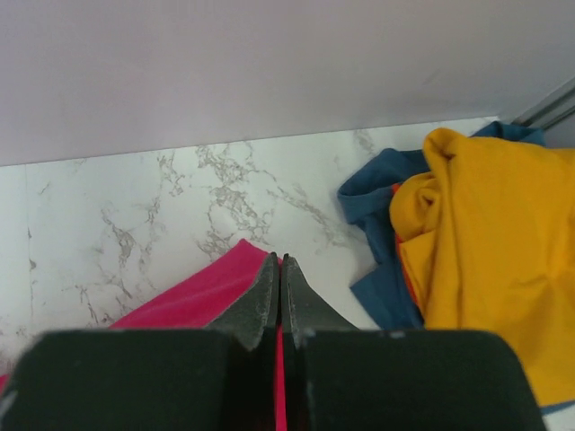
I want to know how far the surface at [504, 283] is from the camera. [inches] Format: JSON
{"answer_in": 11.0}

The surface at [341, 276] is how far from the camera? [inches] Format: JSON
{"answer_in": 12.9}

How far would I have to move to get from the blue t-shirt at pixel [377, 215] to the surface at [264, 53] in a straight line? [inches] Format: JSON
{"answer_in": 6.5}

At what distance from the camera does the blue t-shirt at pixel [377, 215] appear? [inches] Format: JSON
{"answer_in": 12.4}

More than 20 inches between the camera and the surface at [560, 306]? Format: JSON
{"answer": false}

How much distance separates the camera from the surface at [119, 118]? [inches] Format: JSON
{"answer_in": 10.8}

